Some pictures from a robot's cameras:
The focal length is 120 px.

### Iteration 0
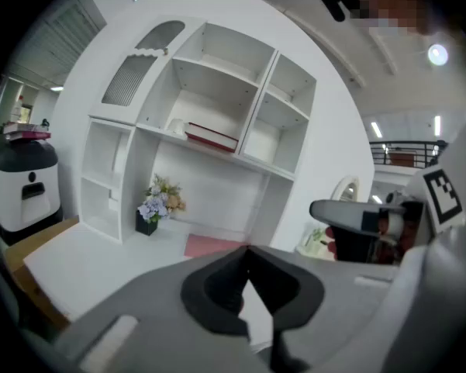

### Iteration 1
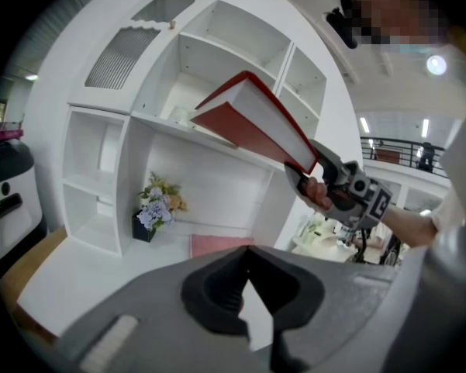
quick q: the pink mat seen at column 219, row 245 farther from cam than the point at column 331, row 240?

No.

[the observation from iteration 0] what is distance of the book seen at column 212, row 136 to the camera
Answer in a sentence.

It's about 14.5 inches away.

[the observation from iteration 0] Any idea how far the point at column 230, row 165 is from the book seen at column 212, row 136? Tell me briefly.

~13.0 inches

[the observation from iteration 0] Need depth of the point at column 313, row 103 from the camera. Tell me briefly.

About 18.5 inches from the camera.

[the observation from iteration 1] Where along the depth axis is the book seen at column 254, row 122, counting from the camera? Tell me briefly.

3.7 inches or so.

